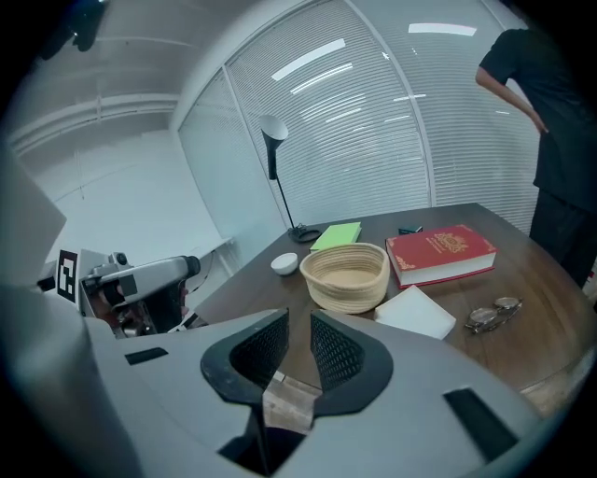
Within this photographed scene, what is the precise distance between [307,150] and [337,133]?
0.682 ft

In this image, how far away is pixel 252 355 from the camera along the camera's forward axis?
0.065 m

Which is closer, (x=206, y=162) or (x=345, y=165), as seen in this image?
(x=345, y=165)

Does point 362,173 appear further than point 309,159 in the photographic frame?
No

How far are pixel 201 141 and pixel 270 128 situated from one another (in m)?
1.188

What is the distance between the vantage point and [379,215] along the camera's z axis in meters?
0.697

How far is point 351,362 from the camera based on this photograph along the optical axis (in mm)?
58

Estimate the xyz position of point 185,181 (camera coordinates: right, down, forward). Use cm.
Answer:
(-138.3, -71.2, 136.4)

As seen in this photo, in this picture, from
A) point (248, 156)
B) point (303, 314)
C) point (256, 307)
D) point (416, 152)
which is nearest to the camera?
point (303, 314)

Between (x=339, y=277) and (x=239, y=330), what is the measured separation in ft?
1.091

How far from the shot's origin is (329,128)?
0.680m

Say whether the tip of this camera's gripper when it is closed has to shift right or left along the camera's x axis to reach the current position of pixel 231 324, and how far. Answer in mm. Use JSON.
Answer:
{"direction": "left", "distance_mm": 36}

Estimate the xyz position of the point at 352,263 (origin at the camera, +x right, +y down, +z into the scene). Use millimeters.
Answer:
(143, 63, 363)

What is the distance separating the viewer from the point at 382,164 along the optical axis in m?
0.658

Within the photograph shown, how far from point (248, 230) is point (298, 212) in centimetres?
64.1

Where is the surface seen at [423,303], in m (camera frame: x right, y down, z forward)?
(0.201, 0.104, 0.173)

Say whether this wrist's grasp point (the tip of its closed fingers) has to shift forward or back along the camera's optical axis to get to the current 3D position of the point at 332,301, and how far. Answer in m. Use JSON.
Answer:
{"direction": "forward", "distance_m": 0.162}

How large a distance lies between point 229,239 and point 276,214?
820mm

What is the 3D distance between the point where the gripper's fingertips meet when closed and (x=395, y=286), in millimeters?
294

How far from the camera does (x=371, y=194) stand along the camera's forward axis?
0.761 m

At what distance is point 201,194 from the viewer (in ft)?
4.926

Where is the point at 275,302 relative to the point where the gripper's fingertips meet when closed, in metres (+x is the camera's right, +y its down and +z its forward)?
(-0.059, 0.122, 0.270)

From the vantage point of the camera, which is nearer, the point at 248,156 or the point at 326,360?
the point at 326,360

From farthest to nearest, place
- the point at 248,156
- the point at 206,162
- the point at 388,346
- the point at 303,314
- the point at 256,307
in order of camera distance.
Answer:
1. the point at 206,162
2. the point at 248,156
3. the point at 256,307
4. the point at 303,314
5. the point at 388,346

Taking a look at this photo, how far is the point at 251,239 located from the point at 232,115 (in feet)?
3.855

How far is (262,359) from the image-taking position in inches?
2.83

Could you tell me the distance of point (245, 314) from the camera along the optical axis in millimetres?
363
